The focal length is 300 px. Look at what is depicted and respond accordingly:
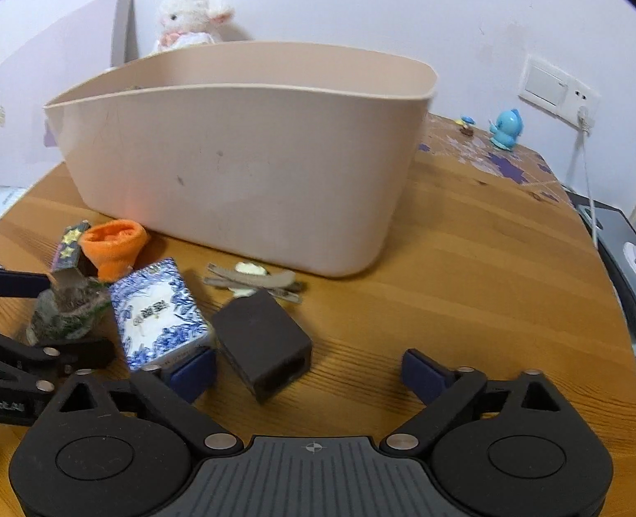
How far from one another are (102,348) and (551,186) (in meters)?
0.526

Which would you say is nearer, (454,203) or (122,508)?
(122,508)

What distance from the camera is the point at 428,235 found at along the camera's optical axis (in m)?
0.232

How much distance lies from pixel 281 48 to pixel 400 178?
0.222m

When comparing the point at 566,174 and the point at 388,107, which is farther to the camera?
the point at 566,174

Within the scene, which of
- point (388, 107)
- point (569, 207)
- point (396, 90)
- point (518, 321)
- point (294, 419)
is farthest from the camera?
point (569, 207)

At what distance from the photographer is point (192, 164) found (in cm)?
14.1

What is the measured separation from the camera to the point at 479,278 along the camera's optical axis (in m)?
0.203

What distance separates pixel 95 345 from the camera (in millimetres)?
127

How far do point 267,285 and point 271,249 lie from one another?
21 mm

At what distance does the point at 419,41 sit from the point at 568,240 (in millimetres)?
378

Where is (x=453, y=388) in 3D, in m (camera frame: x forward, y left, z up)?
(0.077, -0.039, -0.036)

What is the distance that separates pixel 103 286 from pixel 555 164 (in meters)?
0.688

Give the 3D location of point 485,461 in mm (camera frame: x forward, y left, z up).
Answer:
(44, -33, -39)

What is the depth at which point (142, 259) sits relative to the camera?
0.196 metres

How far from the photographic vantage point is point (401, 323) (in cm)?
17.3

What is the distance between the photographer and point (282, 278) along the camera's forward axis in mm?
172

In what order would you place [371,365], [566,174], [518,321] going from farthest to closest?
[566,174] > [518,321] > [371,365]

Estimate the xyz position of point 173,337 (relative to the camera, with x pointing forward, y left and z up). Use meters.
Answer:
(0.133, 0.069, -0.037)

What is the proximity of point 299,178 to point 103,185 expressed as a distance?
0.513 feet

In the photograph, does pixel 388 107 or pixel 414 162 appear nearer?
pixel 388 107

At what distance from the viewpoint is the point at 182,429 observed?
57 millimetres

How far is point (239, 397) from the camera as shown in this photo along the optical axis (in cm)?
13.6
